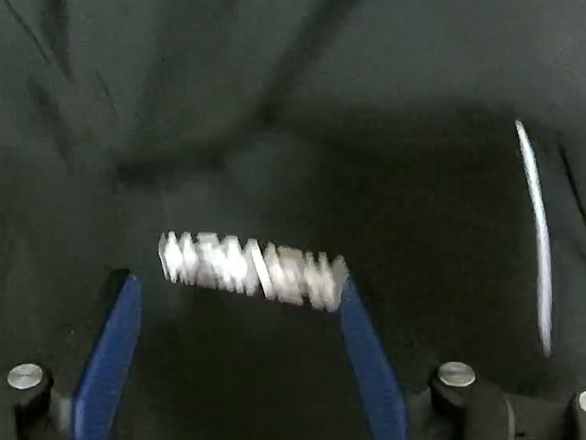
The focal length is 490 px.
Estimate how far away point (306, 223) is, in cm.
17.8
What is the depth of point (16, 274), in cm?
20.7
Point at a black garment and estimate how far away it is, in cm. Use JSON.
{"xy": [259, 60], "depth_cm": 17.5}
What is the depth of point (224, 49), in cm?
17.5
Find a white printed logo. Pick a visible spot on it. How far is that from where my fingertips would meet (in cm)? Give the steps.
Where the fingertips would meet: pixel (244, 293), depth: about 12.9 cm
White printed logo: pixel (290, 275), depth: about 17.5 cm
Forward = object depth - fingertip depth = 17.5 - 12.9 = 4.6 cm
Right of the fingertips: about 1.7 cm
Down from the fingertips: about 0.6 cm
Distance = sqrt(forward^2 + right^2 + down^2) = sqrt(4.6^2 + 1.7^2 + 0.6^2) = 4.9 cm
